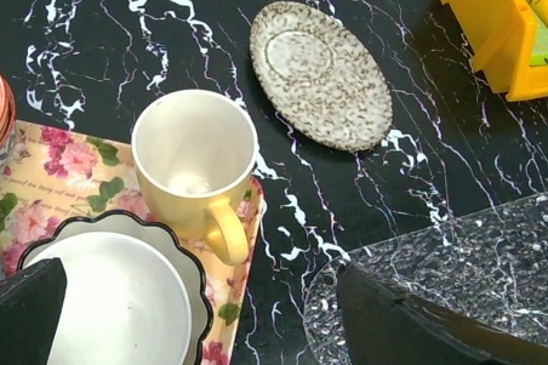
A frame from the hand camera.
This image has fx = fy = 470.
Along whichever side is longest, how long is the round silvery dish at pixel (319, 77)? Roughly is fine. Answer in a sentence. Taking its longest dimension, the round silvery dish at pixel (319, 77) measures about 17 centimetres.
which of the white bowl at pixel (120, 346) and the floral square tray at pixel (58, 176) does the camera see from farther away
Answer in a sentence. Of the white bowl at pixel (120, 346) and the floral square tray at pixel (58, 176), the one with the larger depth is the floral square tray.
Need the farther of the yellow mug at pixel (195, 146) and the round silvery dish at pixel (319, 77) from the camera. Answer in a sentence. Of the two, the yellow mug at pixel (195, 146) and the round silvery dish at pixel (319, 77), the farther is the round silvery dish.
